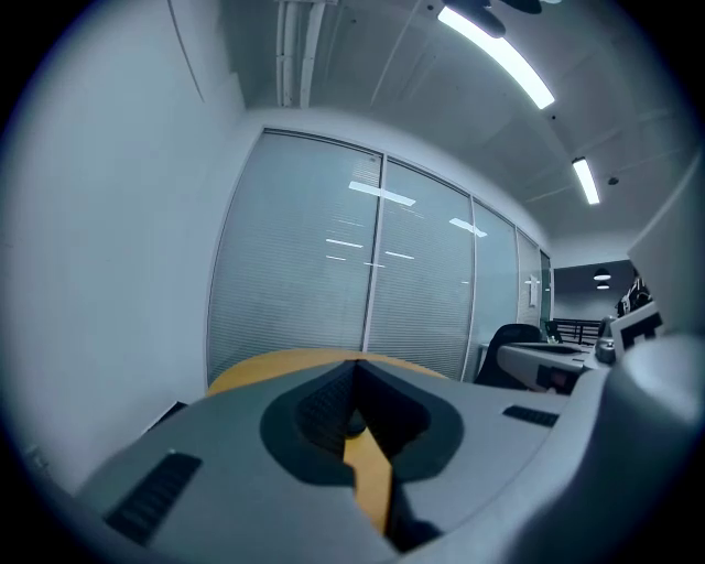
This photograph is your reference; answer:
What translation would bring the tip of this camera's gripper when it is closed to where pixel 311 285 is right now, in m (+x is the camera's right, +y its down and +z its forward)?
(-0.248, -0.036, 0.801)

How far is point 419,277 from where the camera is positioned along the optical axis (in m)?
1.087

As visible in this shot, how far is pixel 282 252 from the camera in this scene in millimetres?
873

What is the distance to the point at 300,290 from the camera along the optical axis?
89.4 cm

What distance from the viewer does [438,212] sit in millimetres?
1155

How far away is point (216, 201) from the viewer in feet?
2.377

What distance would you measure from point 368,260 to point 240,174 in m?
0.967

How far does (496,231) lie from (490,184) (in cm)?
57.4

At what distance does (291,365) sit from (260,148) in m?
1.306

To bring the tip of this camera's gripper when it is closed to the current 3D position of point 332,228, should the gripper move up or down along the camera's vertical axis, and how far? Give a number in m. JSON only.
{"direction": "up", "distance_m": 0.374}

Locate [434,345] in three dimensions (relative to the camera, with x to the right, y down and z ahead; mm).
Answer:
(589, 459, 1105)

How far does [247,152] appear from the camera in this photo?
76.8 centimetres

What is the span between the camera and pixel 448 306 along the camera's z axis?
1144 millimetres

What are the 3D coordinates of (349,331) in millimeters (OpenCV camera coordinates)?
(-26, 287, 960)

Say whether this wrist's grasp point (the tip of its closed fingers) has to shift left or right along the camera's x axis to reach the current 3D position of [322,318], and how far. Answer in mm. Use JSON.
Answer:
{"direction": "left", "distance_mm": 189}

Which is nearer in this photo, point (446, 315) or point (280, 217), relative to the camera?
point (280, 217)

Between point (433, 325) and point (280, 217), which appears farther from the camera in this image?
point (433, 325)

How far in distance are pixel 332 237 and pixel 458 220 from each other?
1064 mm

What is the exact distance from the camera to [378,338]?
1.005m

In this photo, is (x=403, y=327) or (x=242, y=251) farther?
(x=403, y=327)

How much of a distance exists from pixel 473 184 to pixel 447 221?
0.648 metres

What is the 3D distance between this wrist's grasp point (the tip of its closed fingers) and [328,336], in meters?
0.871

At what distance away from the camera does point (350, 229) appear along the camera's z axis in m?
0.977

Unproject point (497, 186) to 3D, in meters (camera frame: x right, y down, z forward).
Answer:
(1.643, -1.105, 1.392)

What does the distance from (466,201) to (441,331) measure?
116.7 centimetres
